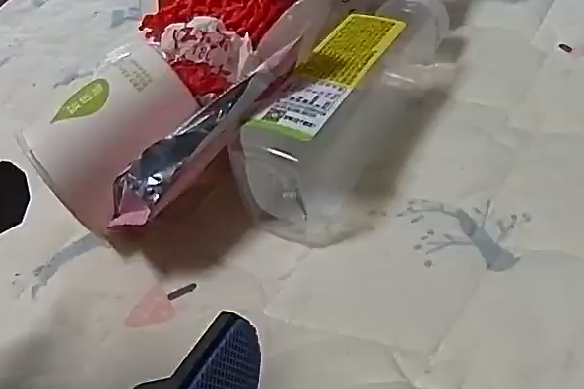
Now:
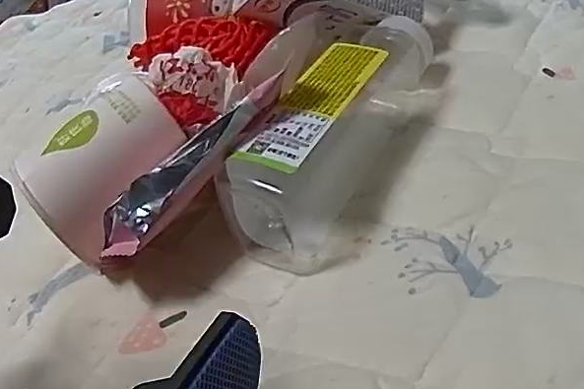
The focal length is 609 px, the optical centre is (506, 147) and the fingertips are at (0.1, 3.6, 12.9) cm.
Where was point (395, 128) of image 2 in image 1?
[410, 102]
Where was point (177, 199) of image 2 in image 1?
[189, 168]
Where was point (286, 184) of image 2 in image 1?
[301, 152]
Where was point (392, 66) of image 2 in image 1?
[408, 38]
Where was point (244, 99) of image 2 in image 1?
[259, 67]
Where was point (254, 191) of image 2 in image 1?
[269, 159]
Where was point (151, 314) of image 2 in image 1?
[159, 286]
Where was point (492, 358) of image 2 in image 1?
[510, 332]
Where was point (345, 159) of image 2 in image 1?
[360, 130]
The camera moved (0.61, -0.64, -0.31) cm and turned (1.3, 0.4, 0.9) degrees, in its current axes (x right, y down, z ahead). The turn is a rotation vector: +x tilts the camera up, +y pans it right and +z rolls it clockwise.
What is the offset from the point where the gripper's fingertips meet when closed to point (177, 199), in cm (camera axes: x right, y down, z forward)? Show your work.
Same point in image 1: (189, 168)
Lens distortion: too large to triangulate
Depth by eye: about 22.7 cm
Right of the camera: about -13.7 cm
Down from the camera: about 2.2 cm
From the fingertips = (right, down, depth) - fingertips = (-13.7, 2.2, 22.7) - (0.1, 3.6, 12.9) = (-13.8, -1.4, 9.8) cm
Between the fingers? no
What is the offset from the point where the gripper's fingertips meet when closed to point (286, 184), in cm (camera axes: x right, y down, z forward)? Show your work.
Same point in image 1: (301, 152)
Lens distortion: too large to triangulate
Depth by eye: about 23.5 cm
Right of the camera: about -8.9 cm
Down from the camera: about 1.5 cm
From the fingertips = (right, down, depth) - fingertips = (-8.9, 1.5, 23.5) - (0.1, 3.6, 12.9) = (-9.0, -2.1, 10.6) cm
Between the fingers? no
